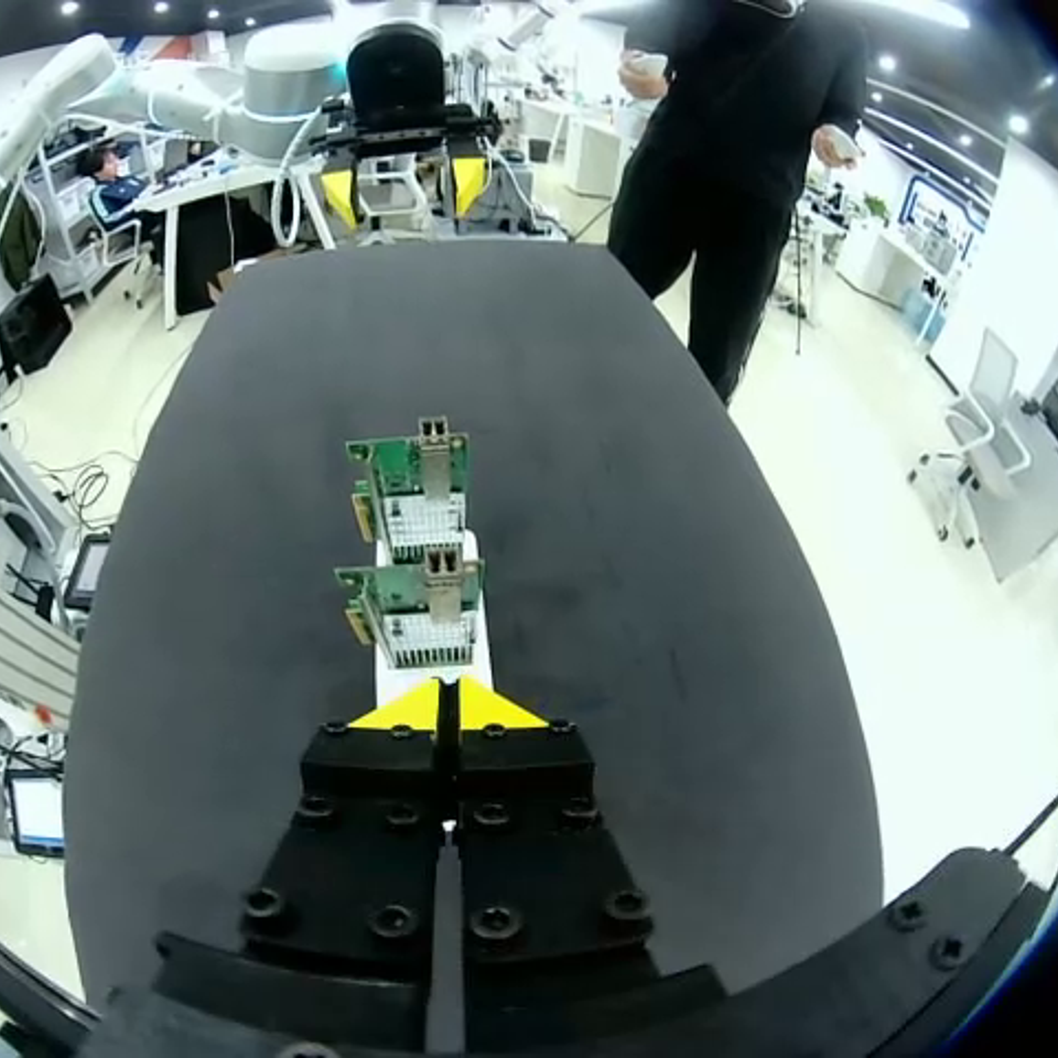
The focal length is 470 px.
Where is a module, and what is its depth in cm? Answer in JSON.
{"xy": [411, 497], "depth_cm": 27.7}
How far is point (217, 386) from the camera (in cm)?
50.2
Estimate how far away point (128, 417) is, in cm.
161.4
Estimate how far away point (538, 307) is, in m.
0.583
